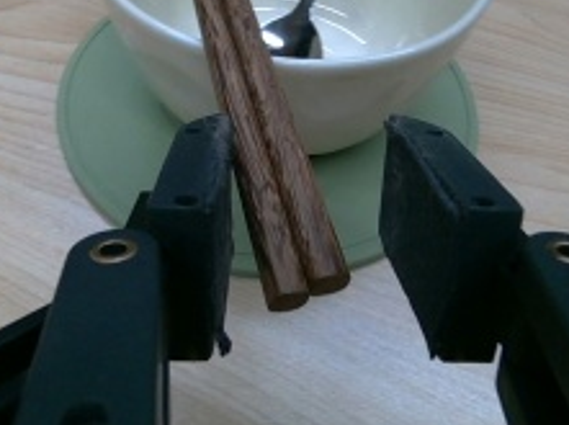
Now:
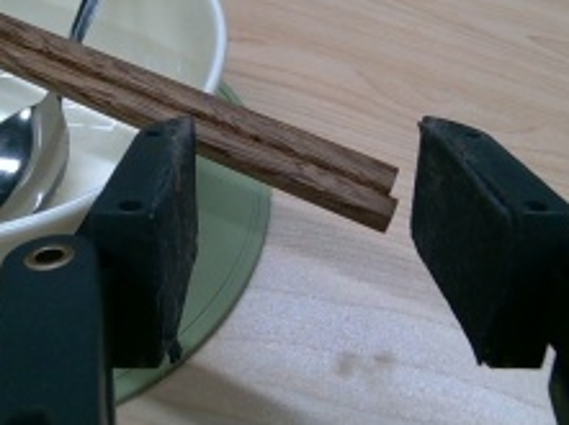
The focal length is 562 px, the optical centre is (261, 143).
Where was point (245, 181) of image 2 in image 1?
[451, 92]
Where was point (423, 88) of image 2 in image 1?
out of view
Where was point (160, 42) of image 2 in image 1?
out of view
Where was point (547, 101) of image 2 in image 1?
out of view
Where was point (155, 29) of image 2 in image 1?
out of view
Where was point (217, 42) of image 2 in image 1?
out of view
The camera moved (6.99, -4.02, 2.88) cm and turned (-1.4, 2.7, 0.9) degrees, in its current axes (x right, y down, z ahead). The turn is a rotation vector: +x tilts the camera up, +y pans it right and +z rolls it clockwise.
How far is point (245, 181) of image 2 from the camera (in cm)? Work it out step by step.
Match in image 1: (451, 92)
Lens distortion: small
Without the rotation = (451, 92) rotated by (1.4, -2.7, -0.9) degrees = (421, 76)
Disparity in x = 421 - 245 = 176 px
Pixels from centre = 421 - 261 = 160 px
Depth = (focal length · move right - pixels from centre · move ahead) / disparity = (562 · 6.99 - 160 · 2.88) / 176 = (3928.38 - 460.8) / 176 = 3467.58 / 176 = 19.7 cm
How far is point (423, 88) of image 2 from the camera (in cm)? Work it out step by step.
Match in image 1: out of view, so can't triangulate
Estimated depth ≈ 23.9 cm
